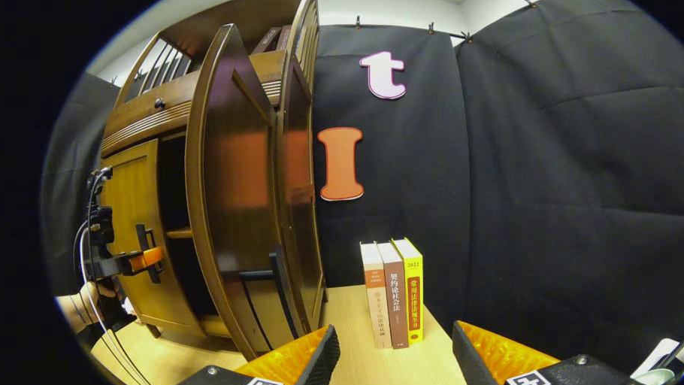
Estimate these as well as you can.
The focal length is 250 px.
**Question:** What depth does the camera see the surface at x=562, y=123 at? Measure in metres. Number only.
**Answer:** 0.520

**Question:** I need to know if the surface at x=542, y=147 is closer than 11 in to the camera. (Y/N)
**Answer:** N

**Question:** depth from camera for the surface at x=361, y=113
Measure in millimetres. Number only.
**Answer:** 843

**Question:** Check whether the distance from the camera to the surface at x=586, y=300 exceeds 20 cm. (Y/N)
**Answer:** Y

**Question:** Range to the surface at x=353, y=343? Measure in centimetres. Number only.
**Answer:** 34.2

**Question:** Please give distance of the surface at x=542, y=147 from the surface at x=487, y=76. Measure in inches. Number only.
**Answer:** 18.6

